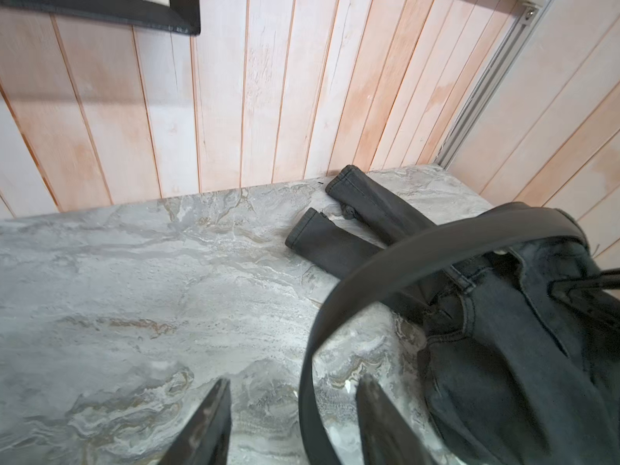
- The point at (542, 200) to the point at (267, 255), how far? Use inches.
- They're about 26.2 inches apart.
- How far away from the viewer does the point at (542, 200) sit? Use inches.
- Approximately 25.4 inches.
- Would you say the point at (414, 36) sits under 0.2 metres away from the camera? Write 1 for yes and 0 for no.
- 0
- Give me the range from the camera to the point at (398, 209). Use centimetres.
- Roughly 51.0 centimetres from the viewpoint.
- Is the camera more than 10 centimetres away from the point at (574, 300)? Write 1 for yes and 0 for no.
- 1
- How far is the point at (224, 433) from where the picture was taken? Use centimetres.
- The camera is 7.9 centimetres from the point at (224, 433).
